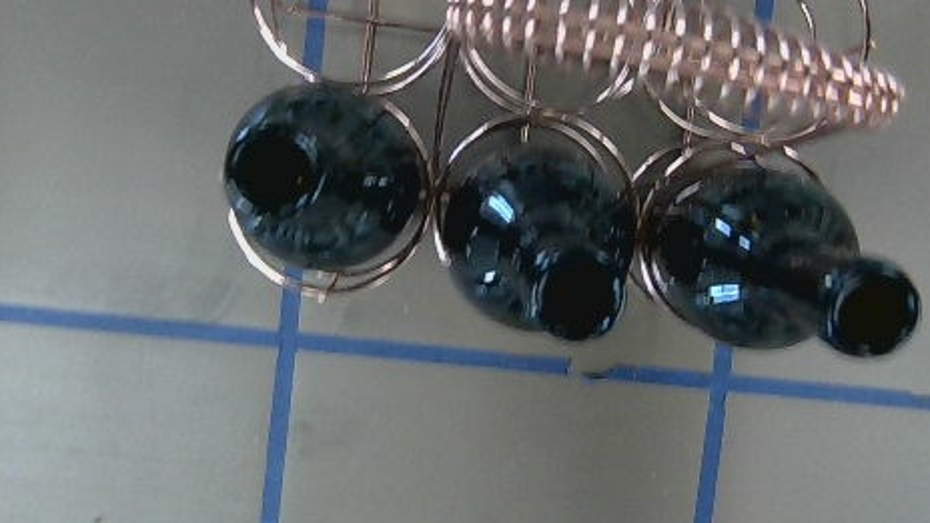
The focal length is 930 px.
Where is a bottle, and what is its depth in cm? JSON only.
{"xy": [325, 173], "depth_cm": 24.2}
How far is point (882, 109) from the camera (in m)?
0.188
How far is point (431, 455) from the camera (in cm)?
50.8
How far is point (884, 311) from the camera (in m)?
0.251
